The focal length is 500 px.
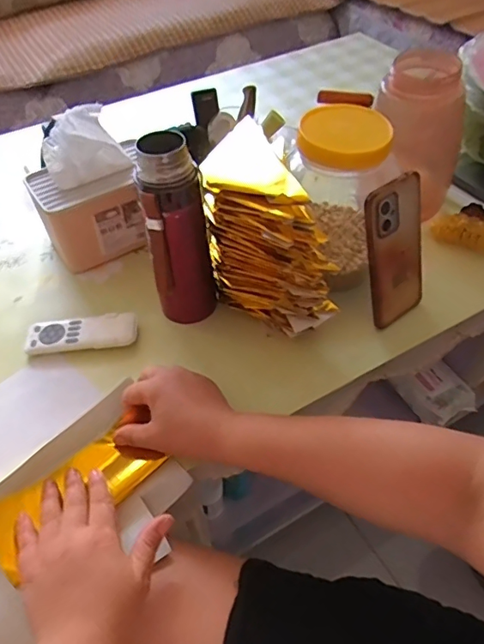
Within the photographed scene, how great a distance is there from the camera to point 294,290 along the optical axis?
0.517 metres

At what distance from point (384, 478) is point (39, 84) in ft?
4.395

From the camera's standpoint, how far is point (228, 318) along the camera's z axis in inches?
23.53

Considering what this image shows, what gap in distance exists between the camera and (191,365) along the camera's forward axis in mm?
571

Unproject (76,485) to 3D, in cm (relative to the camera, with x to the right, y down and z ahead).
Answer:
(-14.9, 14.8, 45.0)

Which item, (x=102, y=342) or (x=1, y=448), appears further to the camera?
(x=102, y=342)

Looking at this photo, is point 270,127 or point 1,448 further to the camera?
point 270,127

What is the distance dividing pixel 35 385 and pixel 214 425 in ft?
0.773

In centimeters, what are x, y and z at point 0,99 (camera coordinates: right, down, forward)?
(-60.5, -55.6, 126.2)

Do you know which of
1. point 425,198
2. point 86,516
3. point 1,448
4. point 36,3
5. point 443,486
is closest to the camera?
point 443,486

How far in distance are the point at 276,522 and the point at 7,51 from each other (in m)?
1.397

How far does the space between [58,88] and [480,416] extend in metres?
1.295

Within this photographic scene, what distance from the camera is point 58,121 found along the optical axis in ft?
2.031

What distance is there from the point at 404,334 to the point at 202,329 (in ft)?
0.776

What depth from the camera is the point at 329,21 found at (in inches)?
61.44

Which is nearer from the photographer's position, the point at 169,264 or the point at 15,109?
the point at 169,264

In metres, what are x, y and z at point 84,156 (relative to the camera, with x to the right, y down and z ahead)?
(-0.197, -0.207, 0.628)

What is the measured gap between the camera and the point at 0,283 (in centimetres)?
66.4

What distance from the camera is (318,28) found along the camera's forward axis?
1.566 m

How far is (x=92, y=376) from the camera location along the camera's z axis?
54.8 centimetres

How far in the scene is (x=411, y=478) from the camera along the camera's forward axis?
363mm

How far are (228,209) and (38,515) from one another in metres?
0.331

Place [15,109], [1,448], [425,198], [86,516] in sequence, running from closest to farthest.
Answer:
[86,516], [1,448], [425,198], [15,109]
